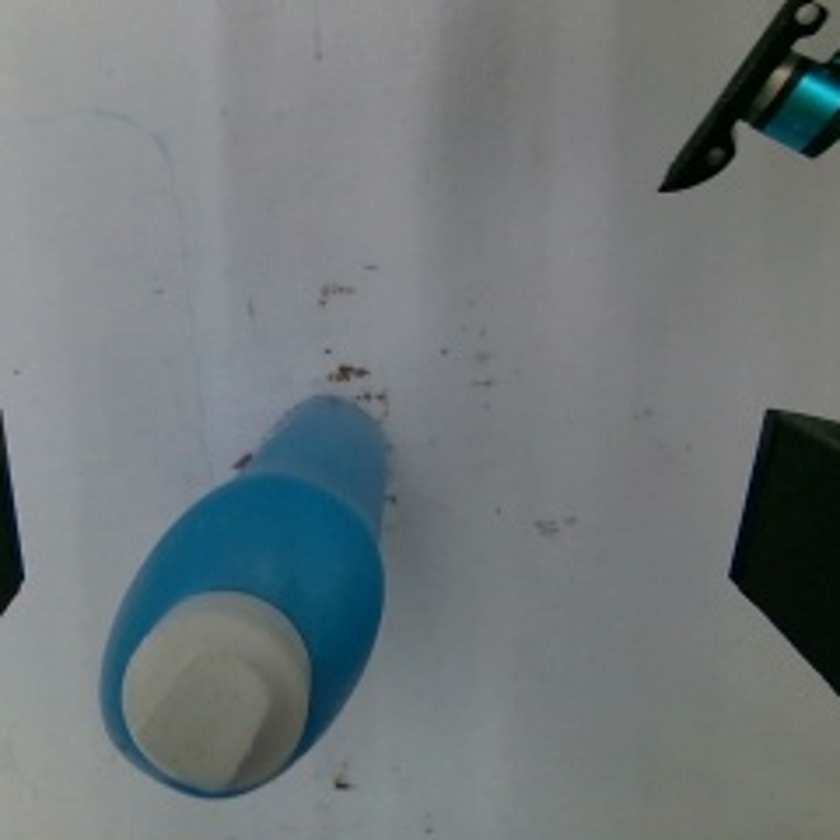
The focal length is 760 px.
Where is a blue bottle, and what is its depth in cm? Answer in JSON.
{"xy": [250, 614], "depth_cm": 13.5}
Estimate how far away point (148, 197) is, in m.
0.311
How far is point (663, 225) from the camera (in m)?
0.294
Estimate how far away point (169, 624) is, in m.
0.133
